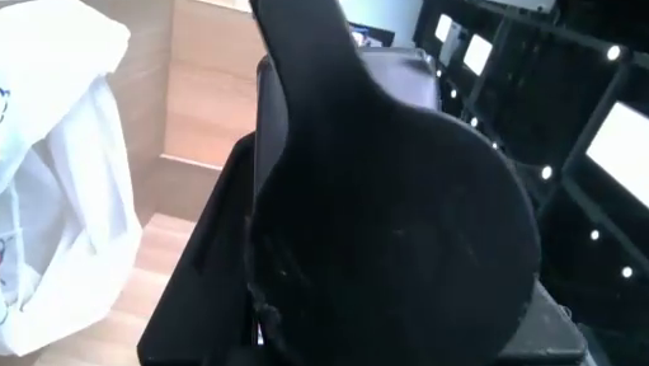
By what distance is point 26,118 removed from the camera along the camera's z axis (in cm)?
29.3

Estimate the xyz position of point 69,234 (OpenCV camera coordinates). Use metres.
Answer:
(-0.319, 0.064, 0.493)

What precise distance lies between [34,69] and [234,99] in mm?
512

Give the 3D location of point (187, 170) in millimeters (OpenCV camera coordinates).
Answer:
(-291, -26, 856)

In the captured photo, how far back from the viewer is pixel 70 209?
0.482m

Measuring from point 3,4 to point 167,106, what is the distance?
0.498 metres

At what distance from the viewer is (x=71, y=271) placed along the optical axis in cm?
48.2

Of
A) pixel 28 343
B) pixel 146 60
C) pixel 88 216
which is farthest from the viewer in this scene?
pixel 146 60

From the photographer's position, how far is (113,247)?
49.3 cm

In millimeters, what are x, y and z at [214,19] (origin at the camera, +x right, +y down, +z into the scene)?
(-205, -303, 740)

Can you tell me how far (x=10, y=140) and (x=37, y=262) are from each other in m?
0.259

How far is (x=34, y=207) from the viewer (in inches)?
17.66

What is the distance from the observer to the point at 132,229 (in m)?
0.501

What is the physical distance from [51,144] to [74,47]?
0.530 ft

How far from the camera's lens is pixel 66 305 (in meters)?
0.448

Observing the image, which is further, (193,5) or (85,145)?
(193,5)

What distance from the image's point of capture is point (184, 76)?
0.787 metres

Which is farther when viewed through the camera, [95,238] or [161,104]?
[161,104]

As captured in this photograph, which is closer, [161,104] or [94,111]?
[94,111]

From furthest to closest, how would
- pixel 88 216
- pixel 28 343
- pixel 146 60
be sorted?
pixel 146 60
pixel 88 216
pixel 28 343

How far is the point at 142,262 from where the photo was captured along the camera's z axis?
0.761 meters

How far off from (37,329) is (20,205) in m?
0.136

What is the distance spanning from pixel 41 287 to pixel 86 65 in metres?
0.299
